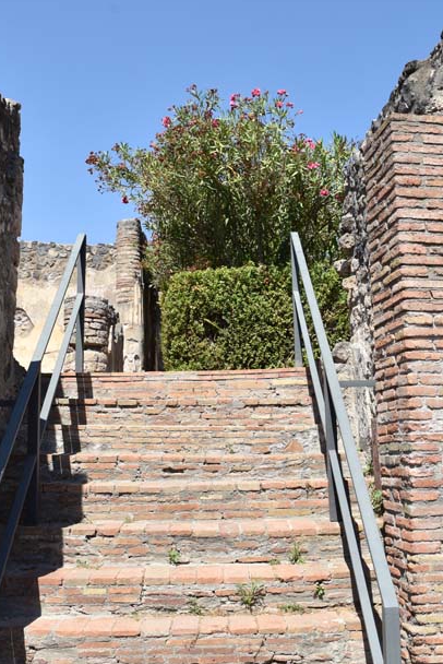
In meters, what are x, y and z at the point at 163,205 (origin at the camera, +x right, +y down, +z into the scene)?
(-1.00, -2.17, 12.56)

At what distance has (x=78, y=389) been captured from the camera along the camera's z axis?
5.71m

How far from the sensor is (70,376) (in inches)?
227

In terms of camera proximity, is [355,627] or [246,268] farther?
[246,268]

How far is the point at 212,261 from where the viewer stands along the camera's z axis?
39.9 ft

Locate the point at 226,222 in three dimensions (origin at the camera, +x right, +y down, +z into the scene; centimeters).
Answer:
(8, -176, 1166)

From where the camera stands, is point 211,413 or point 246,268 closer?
point 211,413

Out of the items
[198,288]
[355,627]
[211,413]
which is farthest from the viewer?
[198,288]

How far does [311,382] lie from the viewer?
5.50 metres

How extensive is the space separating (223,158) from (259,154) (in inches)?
22.6

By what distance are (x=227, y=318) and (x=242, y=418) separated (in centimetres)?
374

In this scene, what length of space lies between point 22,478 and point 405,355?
225cm

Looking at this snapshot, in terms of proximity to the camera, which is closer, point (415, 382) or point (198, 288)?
point (415, 382)

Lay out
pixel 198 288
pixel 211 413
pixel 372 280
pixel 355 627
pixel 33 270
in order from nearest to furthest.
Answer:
pixel 355 627 < pixel 372 280 < pixel 211 413 < pixel 198 288 < pixel 33 270

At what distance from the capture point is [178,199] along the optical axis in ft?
40.0

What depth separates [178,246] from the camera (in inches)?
501

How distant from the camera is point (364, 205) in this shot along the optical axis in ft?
15.6

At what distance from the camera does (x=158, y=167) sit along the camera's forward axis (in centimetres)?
1235

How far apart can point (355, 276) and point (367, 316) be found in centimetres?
48

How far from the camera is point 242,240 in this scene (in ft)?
38.7

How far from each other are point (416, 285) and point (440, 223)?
401mm

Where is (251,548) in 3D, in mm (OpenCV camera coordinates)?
(174, 1246, 4146)

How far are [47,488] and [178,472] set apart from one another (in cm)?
84
